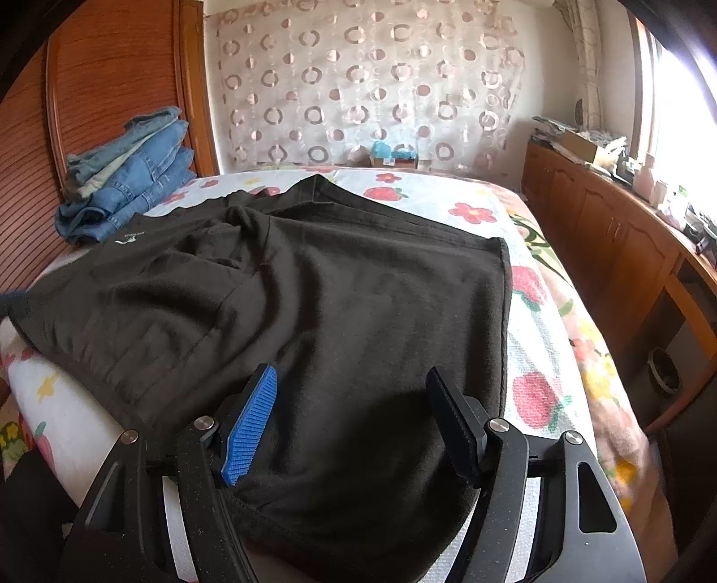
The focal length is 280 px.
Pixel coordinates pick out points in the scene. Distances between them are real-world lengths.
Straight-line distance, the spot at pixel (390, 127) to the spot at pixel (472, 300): 1.99m.
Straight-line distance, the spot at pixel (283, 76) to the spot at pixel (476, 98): 1.39m.
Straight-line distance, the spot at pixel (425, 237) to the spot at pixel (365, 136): 1.92m.
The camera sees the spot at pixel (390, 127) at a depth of 1.71m.
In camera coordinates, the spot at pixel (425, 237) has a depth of 0.23m.
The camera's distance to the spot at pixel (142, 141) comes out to 0.29m.
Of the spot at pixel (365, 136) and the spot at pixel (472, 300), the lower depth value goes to the spot at pixel (472, 300).
